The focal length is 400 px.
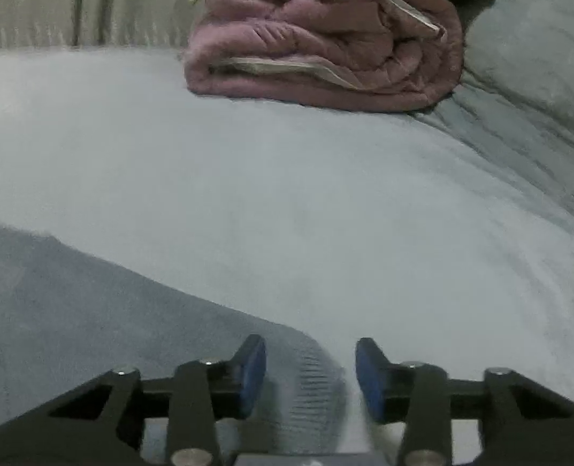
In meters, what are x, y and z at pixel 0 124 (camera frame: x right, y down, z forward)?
(-0.364, -0.139, 0.387)

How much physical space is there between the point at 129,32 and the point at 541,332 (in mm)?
2149

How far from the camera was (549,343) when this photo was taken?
0.195m

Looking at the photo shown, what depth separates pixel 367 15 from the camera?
23.21 inches

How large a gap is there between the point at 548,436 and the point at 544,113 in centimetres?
55.3

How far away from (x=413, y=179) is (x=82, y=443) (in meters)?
0.386

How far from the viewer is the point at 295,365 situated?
16.5 cm

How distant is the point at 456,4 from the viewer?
64.6 centimetres

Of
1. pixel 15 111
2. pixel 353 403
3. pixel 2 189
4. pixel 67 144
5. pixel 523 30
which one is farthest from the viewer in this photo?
pixel 523 30

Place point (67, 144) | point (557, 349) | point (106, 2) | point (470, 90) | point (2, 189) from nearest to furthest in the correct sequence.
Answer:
point (557, 349) → point (2, 189) → point (67, 144) → point (470, 90) → point (106, 2)

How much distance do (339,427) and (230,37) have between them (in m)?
0.600

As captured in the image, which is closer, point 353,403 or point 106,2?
point 353,403

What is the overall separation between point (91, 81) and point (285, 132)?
0.410m

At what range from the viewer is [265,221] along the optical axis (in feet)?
0.913

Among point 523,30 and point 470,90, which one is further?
point 470,90

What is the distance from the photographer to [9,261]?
7.34 inches

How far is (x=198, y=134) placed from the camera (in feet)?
1.377

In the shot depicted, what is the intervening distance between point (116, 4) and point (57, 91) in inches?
61.12

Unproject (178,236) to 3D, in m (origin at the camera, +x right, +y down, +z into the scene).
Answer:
(-0.069, 0.002, 0.245)

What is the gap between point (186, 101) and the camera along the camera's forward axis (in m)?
0.548

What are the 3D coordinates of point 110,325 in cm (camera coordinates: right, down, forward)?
(-8.3, 4.2, 16.7)

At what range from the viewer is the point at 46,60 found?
80.9cm

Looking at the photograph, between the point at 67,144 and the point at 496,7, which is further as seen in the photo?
the point at 496,7
